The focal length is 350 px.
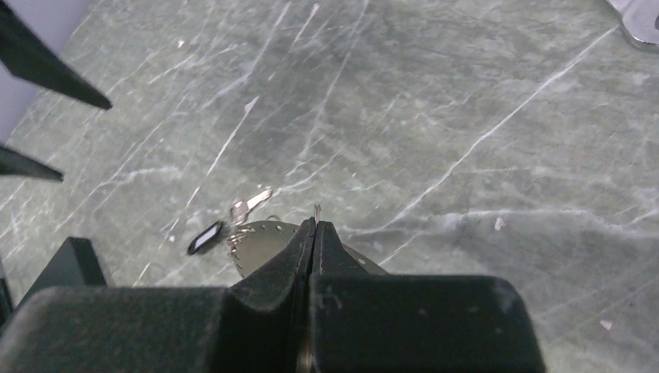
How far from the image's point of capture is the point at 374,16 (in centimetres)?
32.0

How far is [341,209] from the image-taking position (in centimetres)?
28.6

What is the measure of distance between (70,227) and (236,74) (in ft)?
1.04

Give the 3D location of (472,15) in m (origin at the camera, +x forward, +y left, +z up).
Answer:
(0.275, -0.114, 0.136)

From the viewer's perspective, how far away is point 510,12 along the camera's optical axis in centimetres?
26.1

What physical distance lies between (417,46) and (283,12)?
169mm

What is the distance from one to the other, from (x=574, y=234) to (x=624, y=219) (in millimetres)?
27

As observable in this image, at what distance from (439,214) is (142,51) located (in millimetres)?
479

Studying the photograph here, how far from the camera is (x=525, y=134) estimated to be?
235 millimetres

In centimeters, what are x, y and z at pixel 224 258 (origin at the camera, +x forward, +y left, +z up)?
(33.2, 10.0, -6.8)

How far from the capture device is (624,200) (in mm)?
201

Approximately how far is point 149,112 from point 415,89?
0.35m

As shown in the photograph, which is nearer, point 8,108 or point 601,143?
point 601,143

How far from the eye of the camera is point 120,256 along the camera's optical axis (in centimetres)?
40.6

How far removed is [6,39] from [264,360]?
0.963 feet

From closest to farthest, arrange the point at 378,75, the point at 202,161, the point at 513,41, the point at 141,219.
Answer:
the point at 513,41
the point at 378,75
the point at 202,161
the point at 141,219

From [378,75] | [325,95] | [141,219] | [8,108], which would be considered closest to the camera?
[378,75]

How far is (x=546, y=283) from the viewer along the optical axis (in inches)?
8.24

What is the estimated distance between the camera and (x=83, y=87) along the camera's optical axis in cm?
26.0

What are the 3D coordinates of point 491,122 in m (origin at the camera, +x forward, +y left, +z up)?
(0.248, -0.116, 0.046)

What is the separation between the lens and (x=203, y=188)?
36.9cm

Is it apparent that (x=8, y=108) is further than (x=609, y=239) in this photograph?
Yes

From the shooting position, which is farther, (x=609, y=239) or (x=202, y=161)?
(x=202, y=161)
